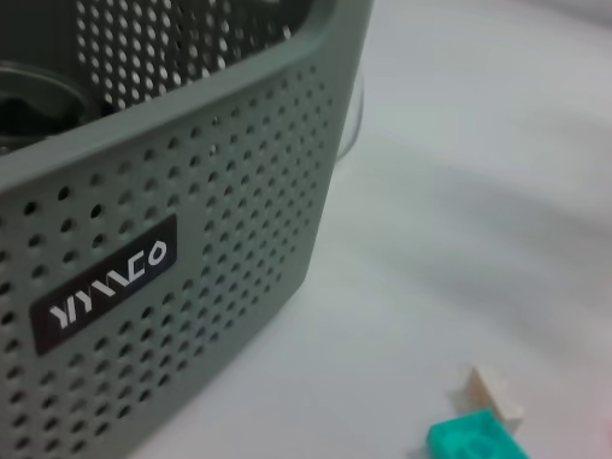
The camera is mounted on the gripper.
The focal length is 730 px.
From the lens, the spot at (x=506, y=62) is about 28.9in away.
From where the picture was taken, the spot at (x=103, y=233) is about 8.2in away.
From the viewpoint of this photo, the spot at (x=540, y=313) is 16.4in away.
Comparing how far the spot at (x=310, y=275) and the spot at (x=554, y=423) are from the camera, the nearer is the spot at (x=554, y=423).
